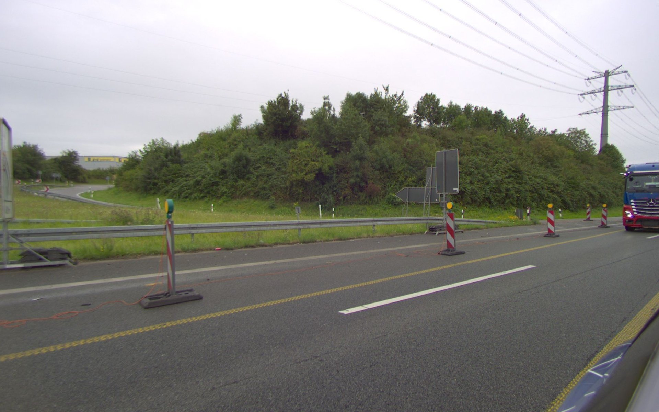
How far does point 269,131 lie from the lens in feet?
160

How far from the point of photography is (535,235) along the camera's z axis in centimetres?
1572

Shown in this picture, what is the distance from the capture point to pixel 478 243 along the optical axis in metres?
12.1

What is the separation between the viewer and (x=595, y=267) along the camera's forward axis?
7720mm

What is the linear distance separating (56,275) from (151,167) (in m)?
42.4

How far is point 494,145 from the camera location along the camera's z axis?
4928cm

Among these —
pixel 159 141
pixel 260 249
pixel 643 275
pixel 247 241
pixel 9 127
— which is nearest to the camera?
pixel 643 275

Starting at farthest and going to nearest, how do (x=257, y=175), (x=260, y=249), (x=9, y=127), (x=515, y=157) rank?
(x=515, y=157) > (x=257, y=175) > (x=260, y=249) > (x=9, y=127)

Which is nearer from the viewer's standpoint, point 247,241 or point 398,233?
point 247,241

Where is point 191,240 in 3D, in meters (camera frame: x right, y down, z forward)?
(-4.21, 1.16, 10.71)

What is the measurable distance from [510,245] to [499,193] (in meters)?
30.3

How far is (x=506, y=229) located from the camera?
58.6 feet

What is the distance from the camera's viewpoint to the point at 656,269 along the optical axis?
25.2 feet

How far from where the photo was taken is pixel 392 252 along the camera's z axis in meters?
9.86

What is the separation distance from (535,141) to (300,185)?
1706 inches

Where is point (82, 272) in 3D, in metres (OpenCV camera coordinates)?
(-4.97, 1.38, 6.99)

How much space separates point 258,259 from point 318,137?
32521 millimetres

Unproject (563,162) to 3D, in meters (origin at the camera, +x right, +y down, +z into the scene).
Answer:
(37.16, -5.85, 53.06)

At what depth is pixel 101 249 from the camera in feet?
28.8

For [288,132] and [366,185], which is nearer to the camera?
[366,185]

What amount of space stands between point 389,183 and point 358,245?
26.5 meters

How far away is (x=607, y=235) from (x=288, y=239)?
1438 cm

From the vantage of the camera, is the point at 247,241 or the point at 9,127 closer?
the point at 9,127
